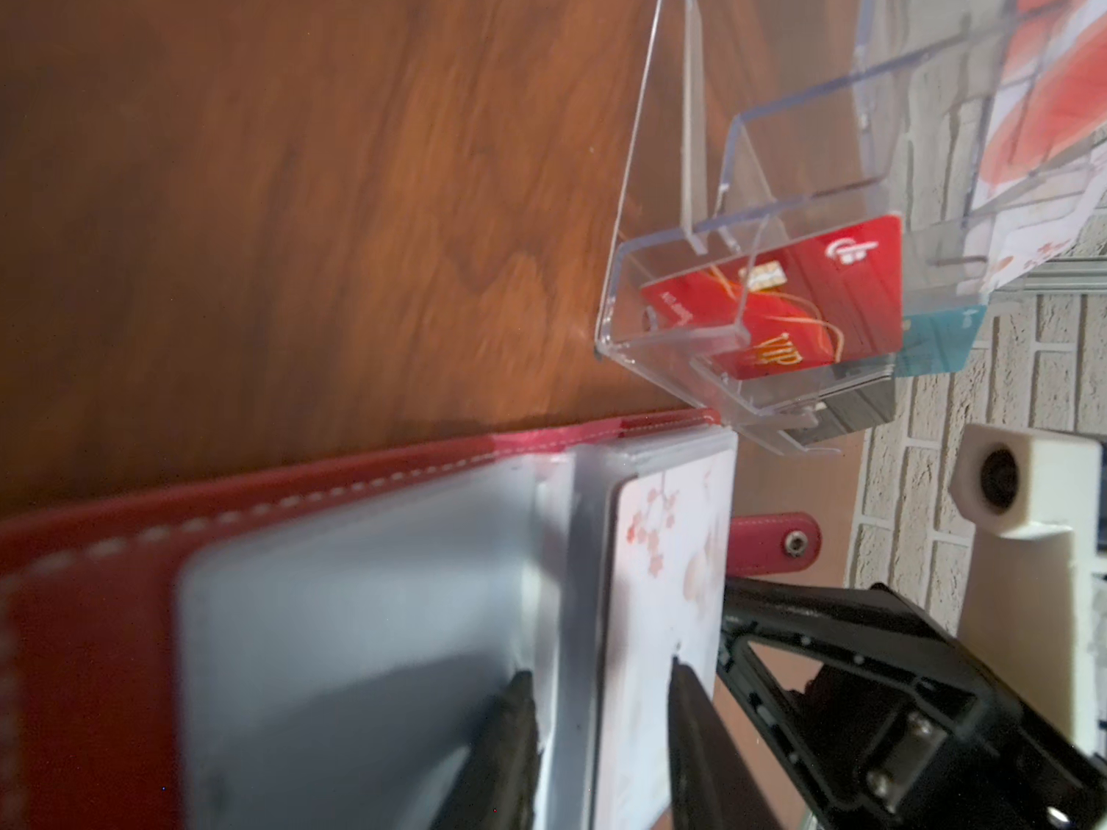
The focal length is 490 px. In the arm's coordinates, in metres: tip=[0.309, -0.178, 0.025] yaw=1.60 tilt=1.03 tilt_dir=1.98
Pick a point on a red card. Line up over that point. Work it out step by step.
Red card: at (825, 286)
Spot straight below the gripper: (599, 692)
Gap right in the image ≈ 0.055 m
Gap up in the image ≈ 0.073 m
Image right, in the arm's axes = (cos(yaw), sin(yaw)) = (cos(1.60), sin(1.60)) = (-0.029, 1.000)
Image up, in the arm's axes = (-sin(yaw), cos(yaw)) = (-1.000, -0.029)
Move = gap right × image right + gap up × image up = 0.055 × (-0.029, 1.000) + 0.073 × (-1.000, -0.029) = (-0.075, 0.053) m
New position = tip + move = (0.309, -0.178) + (-0.075, 0.053) = (0.234, -0.125) m
Distance to move = √((-0.075)² + 0.053²) = 0.092 m
Lined up before moving (within 0.02 m)? 0.092 ≥ 0.02, so no
